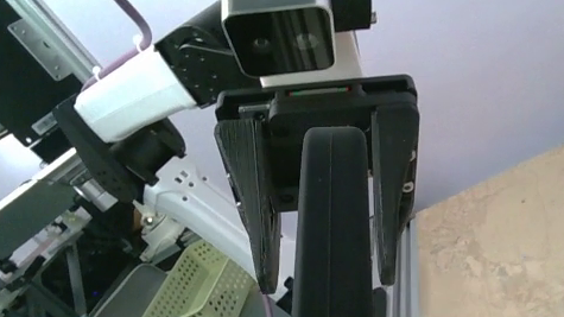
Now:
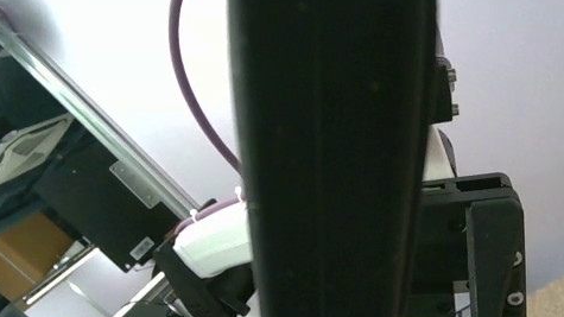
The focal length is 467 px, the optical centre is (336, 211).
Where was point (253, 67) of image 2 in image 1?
moved
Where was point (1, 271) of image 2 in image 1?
out of view
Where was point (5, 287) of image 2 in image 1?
out of view
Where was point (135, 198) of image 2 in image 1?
[40, 67]
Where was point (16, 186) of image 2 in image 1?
out of view
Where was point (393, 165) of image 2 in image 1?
moved
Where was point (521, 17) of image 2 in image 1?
out of view
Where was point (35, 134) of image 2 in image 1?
out of view
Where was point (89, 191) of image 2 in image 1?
out of view
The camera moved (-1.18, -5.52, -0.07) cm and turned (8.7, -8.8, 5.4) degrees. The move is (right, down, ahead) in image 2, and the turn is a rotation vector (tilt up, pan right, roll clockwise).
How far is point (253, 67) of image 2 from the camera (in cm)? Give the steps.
Match in image 1: it moved, so can't triangulate
Depth ~ 4.0 cm
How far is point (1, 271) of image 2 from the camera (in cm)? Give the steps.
Match in image 1: out of view, so can't triangulate
Depth ~ 377.3 cm
